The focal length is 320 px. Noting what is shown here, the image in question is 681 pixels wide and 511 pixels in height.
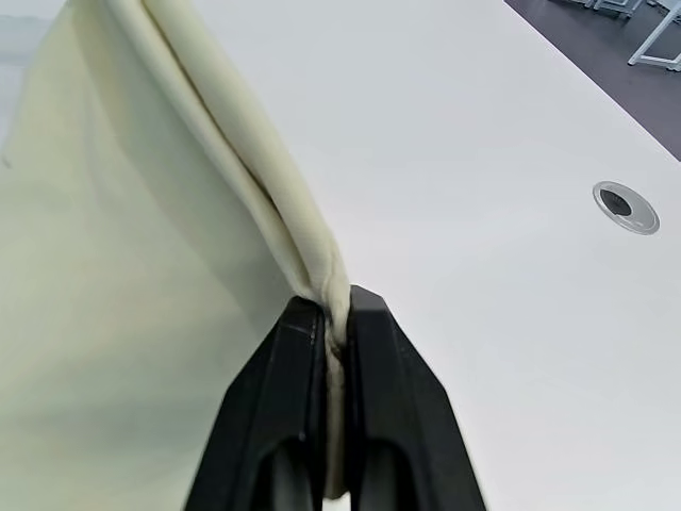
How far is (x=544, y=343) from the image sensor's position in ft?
0.635

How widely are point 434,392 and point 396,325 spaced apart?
15 mm

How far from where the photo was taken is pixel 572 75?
1.326 feet

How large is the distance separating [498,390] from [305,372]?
0.152 meters

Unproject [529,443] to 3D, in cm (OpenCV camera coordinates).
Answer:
(9.5, 8.6, 16.3)

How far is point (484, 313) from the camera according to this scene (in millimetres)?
196

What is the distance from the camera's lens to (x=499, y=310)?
0.655ft

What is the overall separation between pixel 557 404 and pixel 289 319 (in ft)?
0.583

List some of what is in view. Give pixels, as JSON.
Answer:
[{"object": "T-shirt", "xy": [160, 213]}]

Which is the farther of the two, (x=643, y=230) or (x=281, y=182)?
(x=643, y=230)

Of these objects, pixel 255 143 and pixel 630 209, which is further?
pixel 630 209

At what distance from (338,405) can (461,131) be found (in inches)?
11.53

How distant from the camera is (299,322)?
2.75 inches

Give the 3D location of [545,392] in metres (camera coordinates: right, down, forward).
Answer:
(0.113, 0.066, 0.178)

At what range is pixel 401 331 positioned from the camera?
68mm

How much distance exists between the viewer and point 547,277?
221 mm

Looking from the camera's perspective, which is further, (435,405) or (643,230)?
(643,230)

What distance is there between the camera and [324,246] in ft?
0.257
